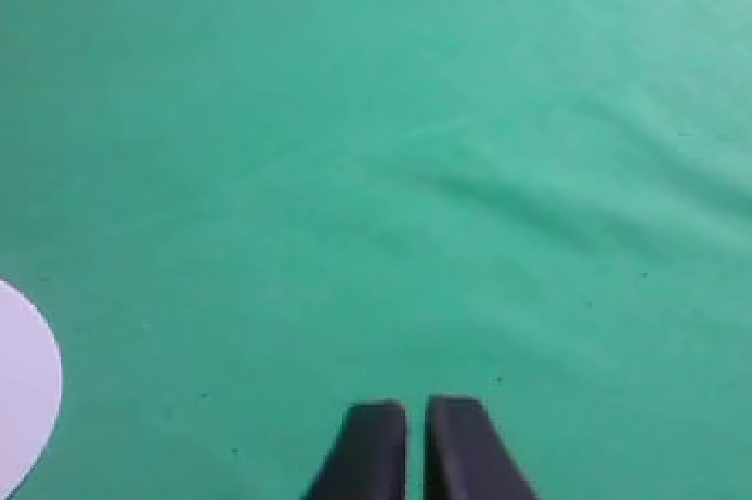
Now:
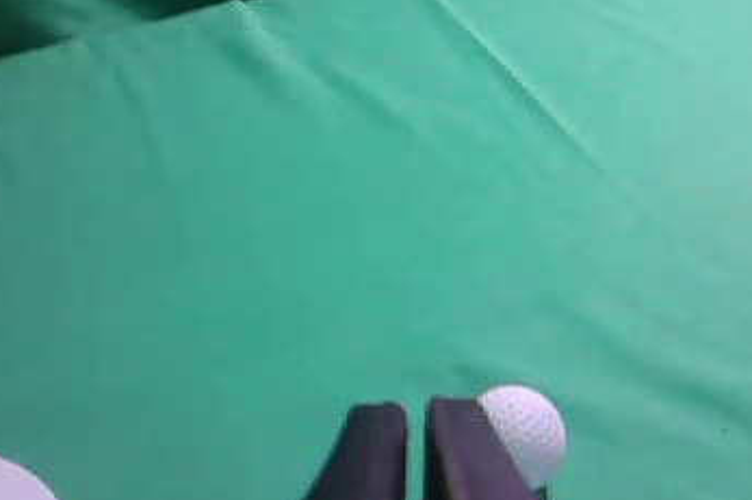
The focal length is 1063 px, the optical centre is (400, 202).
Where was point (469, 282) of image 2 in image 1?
[494, 78]
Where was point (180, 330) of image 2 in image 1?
[170, 128]
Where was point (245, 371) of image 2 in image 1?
[246, 176]
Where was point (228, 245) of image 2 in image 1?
[220, 32]
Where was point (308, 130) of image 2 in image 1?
out of view
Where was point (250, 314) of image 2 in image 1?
[248, 112]
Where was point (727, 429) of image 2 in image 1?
out of view
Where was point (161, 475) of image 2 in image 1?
[156, 290]
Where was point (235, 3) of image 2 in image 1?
out of view
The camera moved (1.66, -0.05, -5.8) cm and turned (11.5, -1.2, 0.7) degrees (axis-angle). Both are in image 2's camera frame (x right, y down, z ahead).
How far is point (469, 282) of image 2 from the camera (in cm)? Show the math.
Same point in image 1: (494, 78)
Lens distortion: small
Corrected for the turn = (494, 78) rotated by (-11.5, 1.2, -0.7) degrees = (516, 291)
Disparity in x = 516 − 469 = 47 px
Pixels from centre = 516 − 400 = 116 px
Depth = (focal length × move right − pixels from centre × move ahead) / disparity = (1063 × 1.66 − 116 × (-5.8)) / 47 = (1764.58 − (-672.8)) / 47 = 2437.38 / 47 = 51.9 cm
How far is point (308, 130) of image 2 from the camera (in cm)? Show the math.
Same point in image 1: out of view, so can't triangulate
Estimated depth ≈ 63.8 cm
